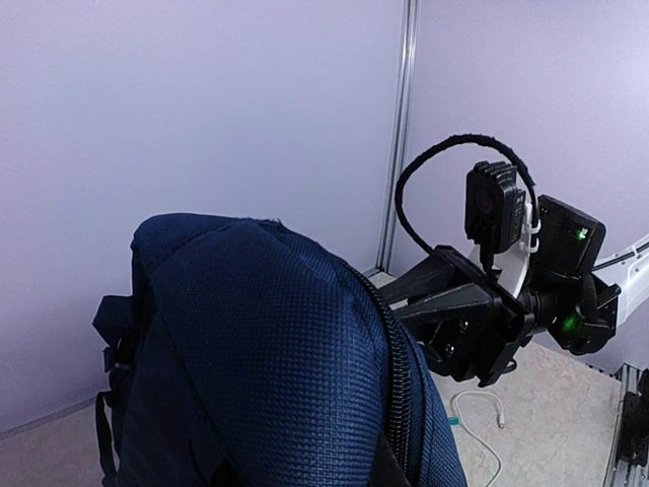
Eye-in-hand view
(1) For this image, determine the depth of point column 88, row 290. Give it in centimeters. Roughly is fine. Don't use digits.
Solution: forty-six centimetres
(2) How far away from the viewer does point column 614, row 354 sit? Give it in centimeters. Roughly is fine. Don't use digits.
Solution: sixty-four centimetres
(3) How big is the depth gap between point column 72, row 473 and the bag at column 264, row 346? Give it in centimeters. Roughly is fine. Don't use digits.
Solution: twenty-nine centimetres
